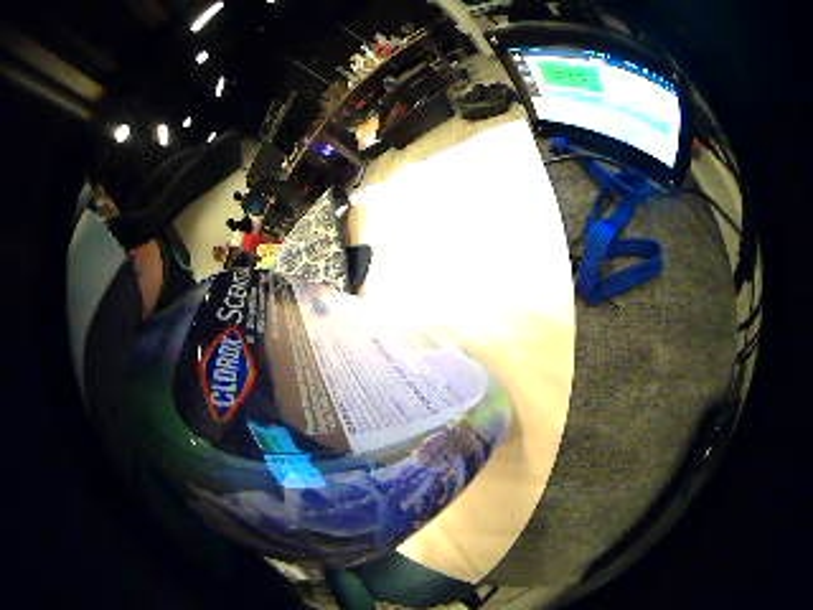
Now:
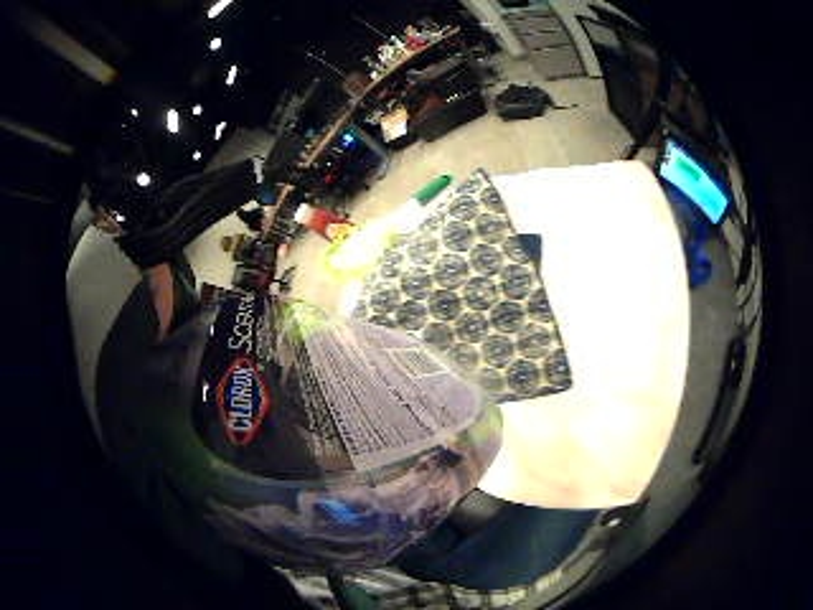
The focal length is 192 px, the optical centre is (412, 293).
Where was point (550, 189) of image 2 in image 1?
[397, 186]
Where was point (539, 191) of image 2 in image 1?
[389, 192]
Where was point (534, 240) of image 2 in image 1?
[365, 248]
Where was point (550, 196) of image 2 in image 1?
[394, 195]
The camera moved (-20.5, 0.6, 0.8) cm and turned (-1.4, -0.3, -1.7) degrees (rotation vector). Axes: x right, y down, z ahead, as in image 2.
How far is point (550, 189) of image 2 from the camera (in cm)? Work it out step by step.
Match in image 1: (397, 186)
Lens distortion: too large to triangulate
Depth by eye ≈ 20.9 cm
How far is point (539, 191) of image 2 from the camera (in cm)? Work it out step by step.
Match in image 1: (389, 192)
Lens distortion: too large to triangulate
Depth by eye ≈ 21.9 cm
